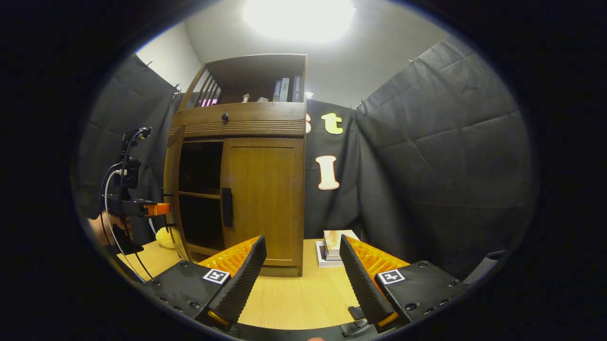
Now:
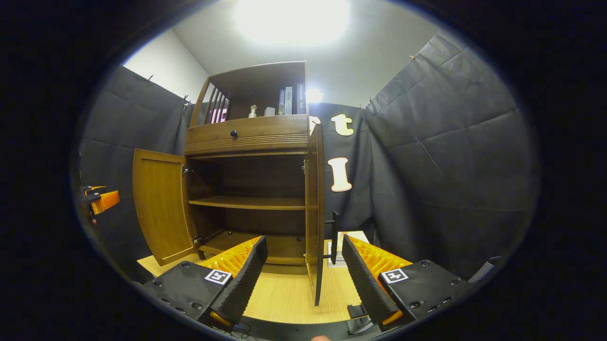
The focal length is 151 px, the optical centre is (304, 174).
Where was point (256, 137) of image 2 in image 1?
[248, 121]
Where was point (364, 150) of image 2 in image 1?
[353, 149]
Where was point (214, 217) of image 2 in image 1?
[194, 211]
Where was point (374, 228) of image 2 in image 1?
[361, 227]
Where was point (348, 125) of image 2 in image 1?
[338, 124]
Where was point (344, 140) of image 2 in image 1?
[333, 138]
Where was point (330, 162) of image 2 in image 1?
[318, 159]
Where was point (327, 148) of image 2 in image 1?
[316, 145]
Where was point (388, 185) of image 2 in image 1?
[376, 184]
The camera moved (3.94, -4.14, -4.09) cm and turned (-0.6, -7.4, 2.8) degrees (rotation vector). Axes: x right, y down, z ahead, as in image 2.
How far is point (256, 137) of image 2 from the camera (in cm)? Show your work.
Match in image 1: (248, 121)
Lens distortion: too large to triangulate
Depth ≈ 51.6 cm
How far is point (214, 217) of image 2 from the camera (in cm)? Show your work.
Match in image 1: (194, 211)
Lens distortion: too large to triangulate
Depth ≈ 72.2 cm
